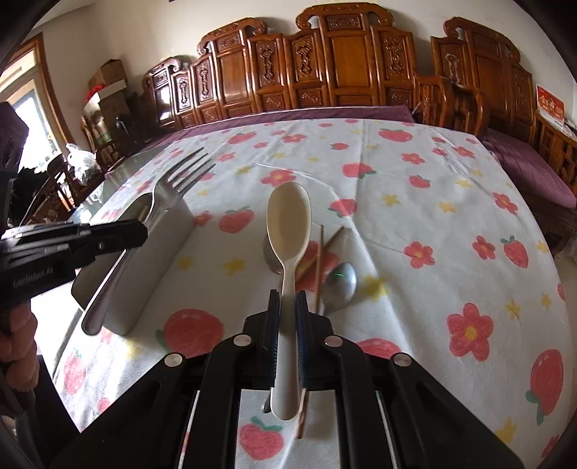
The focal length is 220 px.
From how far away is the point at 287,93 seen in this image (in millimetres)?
1041

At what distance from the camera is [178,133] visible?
1322 millimetres

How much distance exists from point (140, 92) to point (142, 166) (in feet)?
4.973

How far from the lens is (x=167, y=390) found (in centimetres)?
5.1

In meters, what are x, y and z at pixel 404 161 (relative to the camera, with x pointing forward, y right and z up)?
(0.322, 0.201, 0.140)

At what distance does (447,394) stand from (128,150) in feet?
6.949

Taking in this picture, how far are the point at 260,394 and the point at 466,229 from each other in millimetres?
282

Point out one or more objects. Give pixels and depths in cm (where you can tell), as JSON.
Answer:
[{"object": "grey tray", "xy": [155, 260], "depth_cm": 23.7}, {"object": "fork", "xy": [177, 180]}, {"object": "cream plastic spoon", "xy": [288, 220], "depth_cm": 15.3}]

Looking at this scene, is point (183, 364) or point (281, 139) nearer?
point (183, 364)

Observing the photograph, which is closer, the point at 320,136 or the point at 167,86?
the point at 320,136

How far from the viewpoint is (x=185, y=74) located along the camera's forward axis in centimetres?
112.5

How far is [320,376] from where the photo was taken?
6.7 cm

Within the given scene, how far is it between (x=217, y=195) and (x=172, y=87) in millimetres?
1602

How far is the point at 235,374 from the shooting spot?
0.207 ft

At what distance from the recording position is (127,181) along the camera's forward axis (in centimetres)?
57.4

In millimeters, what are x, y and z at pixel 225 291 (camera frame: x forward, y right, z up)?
(218, -63, -49)

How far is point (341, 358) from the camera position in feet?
0.228

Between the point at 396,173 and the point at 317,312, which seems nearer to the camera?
the point at 317,312
